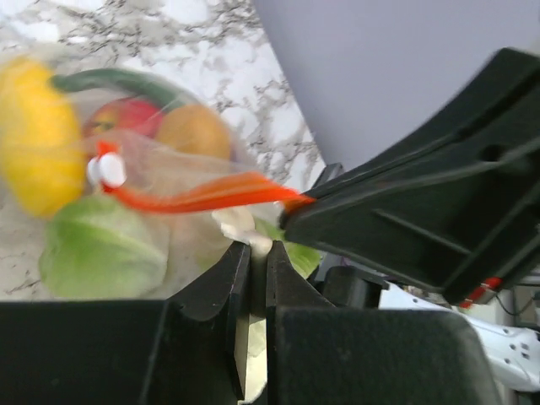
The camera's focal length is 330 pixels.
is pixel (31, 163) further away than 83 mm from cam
Yes
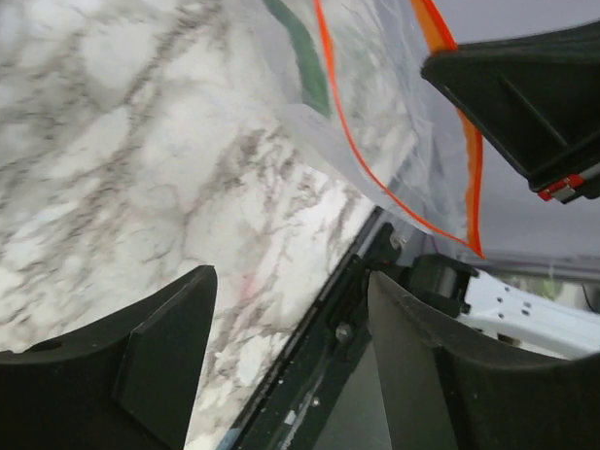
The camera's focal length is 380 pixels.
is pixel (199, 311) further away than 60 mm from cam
Yes
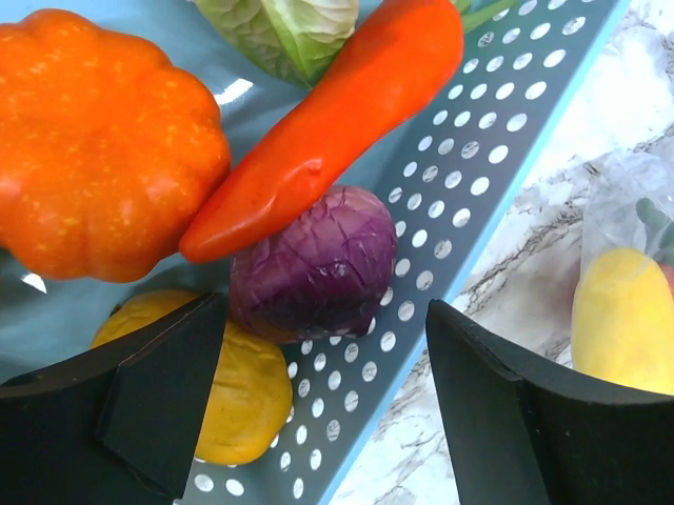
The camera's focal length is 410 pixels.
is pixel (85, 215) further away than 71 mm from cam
Yes
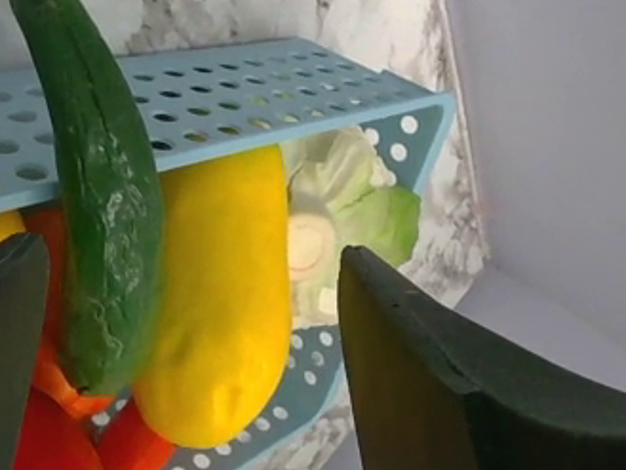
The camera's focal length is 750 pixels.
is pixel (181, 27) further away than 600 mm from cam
No
